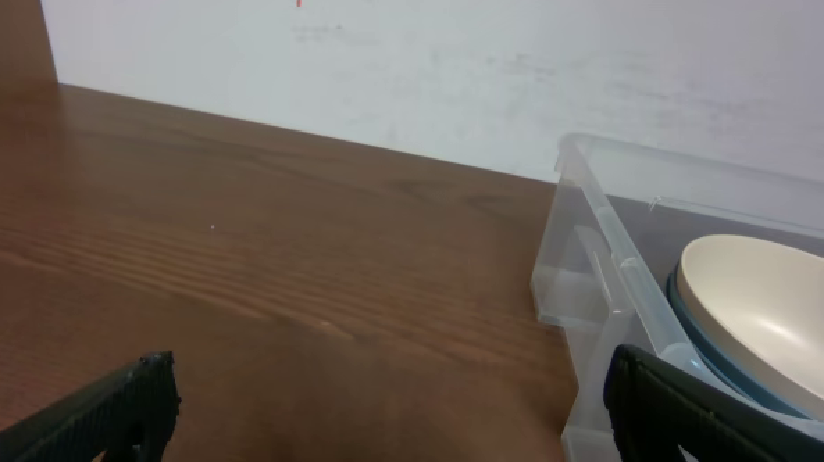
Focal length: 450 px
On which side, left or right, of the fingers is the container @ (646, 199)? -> Right
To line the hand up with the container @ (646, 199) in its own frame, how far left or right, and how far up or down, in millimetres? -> 224 mm right, 85 mm down
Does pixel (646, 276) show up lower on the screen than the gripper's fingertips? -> No
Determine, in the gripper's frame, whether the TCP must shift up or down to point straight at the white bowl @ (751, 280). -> Down
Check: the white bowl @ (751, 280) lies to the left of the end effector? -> No
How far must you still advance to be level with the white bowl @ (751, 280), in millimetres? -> 203 mm
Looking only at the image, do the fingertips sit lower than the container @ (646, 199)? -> Yes
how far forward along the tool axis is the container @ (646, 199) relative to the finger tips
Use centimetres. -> 27.7 cm
